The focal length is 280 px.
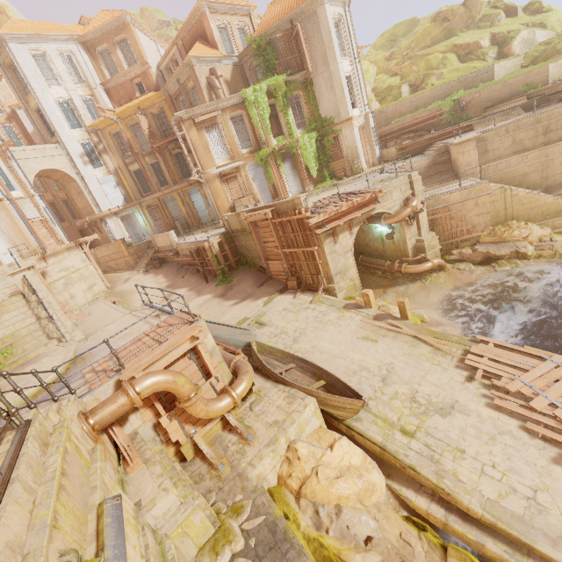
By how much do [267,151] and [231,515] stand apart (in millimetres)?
23857

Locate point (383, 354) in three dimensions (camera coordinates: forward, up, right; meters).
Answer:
(11.42, -2.98, 4.16)

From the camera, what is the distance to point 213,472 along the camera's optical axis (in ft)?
24.8

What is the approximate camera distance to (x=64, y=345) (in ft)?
34.0

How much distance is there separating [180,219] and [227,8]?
64.6 feet

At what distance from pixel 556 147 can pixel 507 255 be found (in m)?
7.82

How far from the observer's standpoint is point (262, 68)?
80.8ft

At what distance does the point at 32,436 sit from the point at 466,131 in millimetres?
29595

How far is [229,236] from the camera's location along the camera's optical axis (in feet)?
68.1

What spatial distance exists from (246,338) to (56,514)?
31.0ft

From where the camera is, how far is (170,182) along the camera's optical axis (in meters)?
30.5

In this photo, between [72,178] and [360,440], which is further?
[72,178]

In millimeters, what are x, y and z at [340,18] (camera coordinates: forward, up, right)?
(22344, 20912, 4713)

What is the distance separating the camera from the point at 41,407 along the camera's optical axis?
7066 millimetres

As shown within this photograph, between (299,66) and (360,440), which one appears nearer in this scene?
(360,440)

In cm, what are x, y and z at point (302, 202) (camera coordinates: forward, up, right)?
(1470, 411, 113)

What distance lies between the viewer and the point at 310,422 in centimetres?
865

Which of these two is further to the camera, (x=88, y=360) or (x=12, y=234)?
(x=12, y=234)

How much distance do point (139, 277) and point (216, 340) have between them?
17.6 m

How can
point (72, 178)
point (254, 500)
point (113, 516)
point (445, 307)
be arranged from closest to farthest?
point (113, 516) < point (254, 500) < point (445, 307) < point (72, 178)

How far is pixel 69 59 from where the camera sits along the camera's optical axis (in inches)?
1091

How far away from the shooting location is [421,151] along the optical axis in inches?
949

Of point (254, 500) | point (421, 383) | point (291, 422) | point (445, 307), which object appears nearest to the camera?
point (254, 500)
